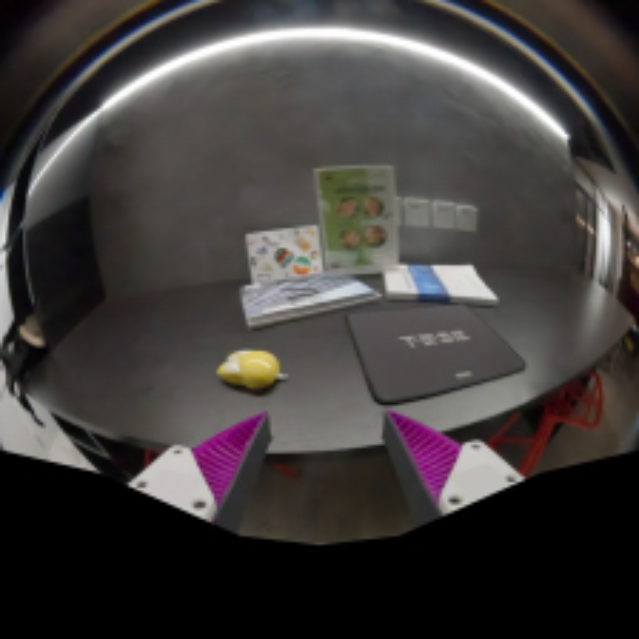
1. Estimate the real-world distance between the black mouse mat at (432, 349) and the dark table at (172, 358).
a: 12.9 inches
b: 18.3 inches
b
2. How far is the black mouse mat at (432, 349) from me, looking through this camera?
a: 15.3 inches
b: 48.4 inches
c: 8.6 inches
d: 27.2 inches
a
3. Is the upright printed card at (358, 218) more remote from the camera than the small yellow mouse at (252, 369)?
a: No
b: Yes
b
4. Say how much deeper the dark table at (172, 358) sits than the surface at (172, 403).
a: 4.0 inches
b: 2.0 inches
a
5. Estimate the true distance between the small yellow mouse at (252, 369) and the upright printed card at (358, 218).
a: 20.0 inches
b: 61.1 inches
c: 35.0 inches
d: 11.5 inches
a
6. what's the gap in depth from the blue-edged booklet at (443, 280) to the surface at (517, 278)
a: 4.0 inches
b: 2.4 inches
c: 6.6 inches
a
